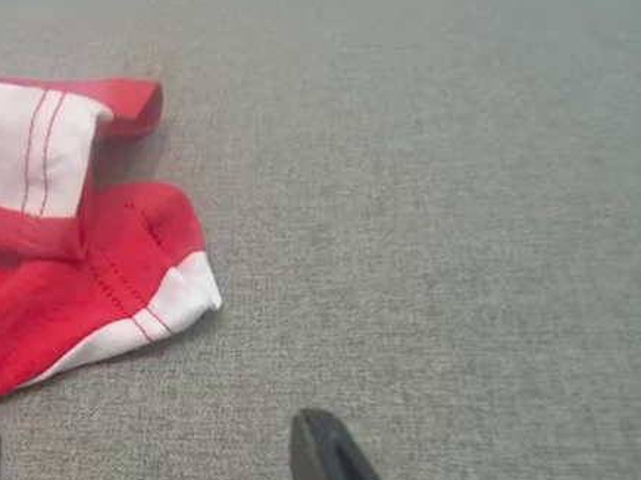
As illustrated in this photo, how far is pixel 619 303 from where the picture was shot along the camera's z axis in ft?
0.58

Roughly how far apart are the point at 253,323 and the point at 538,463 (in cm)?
6.6

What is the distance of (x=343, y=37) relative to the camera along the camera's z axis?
297 mm

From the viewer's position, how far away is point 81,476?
5.49 inches

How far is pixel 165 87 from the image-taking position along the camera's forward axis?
0.27m

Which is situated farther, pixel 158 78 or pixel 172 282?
pixel 158 78

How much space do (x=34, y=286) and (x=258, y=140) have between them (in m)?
0.10

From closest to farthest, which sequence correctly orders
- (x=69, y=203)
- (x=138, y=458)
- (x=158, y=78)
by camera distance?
(x=138, y=458)
(x=69, y=203)
(x=158, y=78)

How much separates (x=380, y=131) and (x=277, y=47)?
7.8cm

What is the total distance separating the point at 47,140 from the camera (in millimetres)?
166

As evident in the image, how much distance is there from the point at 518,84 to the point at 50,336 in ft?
0.56

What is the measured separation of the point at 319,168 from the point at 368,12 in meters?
0.12

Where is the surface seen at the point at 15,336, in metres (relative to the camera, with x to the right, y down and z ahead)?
(-0.069, 0.021, 0.156)

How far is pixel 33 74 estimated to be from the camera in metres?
0.29

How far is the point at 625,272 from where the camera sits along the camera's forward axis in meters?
0.18

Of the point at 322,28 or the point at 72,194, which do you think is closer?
the point at 72,194

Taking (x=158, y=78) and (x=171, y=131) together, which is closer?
(x=171, y=131)

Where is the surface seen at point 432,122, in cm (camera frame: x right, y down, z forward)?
(3.1, -3.4, 24.0)

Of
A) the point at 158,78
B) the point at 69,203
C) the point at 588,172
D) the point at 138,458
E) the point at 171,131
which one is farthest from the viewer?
the point at 158,78

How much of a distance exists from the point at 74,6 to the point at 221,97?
15.9 cm

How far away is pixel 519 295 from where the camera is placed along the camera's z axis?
179 millimetres

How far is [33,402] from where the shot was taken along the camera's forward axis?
15.3cm

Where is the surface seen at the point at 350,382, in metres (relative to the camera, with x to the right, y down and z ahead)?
(0.006, 0.030, 0.158)
